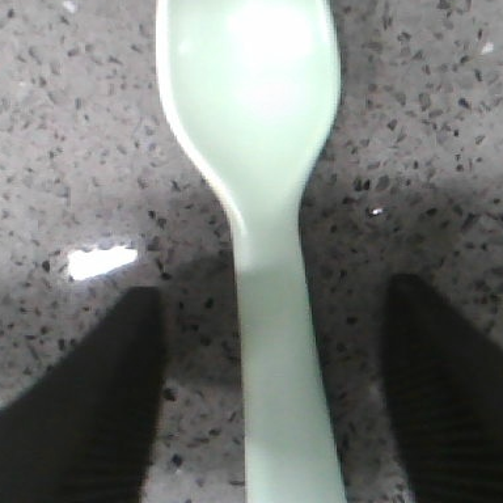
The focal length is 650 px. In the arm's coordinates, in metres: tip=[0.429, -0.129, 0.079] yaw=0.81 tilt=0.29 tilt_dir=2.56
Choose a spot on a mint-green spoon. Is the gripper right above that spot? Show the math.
Mint-green spoon: at (248, 58)
Spot straight below the gripper: (271, 322)
Offset right in the image ≈ -0.005 m
Offset up in the image ≈ 0.049 m
Image right, in the arm's axes = (cos(yaw), sin(yaw)) = (cos(0.81), sin(0.81)) = (0.689, 0.724)
Image up, in the arm's axes = (-sin(yaw), cos(yaw)) = (-0.724, 0.689)
Move = offset right × image right + offset up × image up = -0.005 × (0.689, 0.724) + 0.049 × (-0.724, 0.689) = (-0.039, 0.030) m
Goal = tip + move = (0.429, -0.129) + (-0.039, 0.030) = (0.390, -0.099) m
Distance to move = √((-0.039)² + 0.030²) = 0.049 m
Lined up (within 0.02 m)? 0.049 ≥ 0.02, so no
